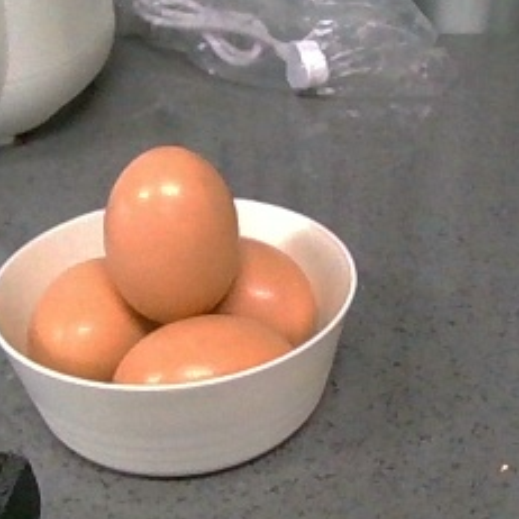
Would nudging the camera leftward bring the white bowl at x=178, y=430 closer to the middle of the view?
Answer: Yes
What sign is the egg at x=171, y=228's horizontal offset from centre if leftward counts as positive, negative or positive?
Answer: Positive
